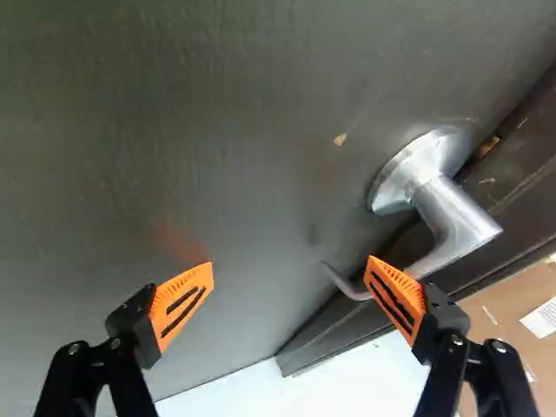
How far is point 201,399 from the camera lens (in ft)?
2.48

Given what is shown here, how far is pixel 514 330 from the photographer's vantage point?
2.255 ft

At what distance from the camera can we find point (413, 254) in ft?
0.86

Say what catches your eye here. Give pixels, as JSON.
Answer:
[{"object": "lever handle", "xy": [454, 216]}]

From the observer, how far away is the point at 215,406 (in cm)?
75.3

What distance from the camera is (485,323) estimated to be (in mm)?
767

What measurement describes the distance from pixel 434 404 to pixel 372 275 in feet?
0.34

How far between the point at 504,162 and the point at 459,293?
0.14m

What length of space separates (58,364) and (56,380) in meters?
0.01

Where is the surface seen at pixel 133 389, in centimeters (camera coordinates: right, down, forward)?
(-6.1, 6.9, 8.0)

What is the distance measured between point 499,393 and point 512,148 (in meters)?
0.18

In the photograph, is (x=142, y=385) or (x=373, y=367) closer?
(x=142, y=385)

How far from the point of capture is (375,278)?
16.9 cm

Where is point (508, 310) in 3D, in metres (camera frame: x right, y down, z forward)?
(0.777, 0.326, 0.700)

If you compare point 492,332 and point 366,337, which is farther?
point 492,332

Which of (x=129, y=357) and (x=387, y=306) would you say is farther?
(x=387, y=306)

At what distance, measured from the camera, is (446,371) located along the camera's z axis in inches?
3.48

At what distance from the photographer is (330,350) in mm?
478
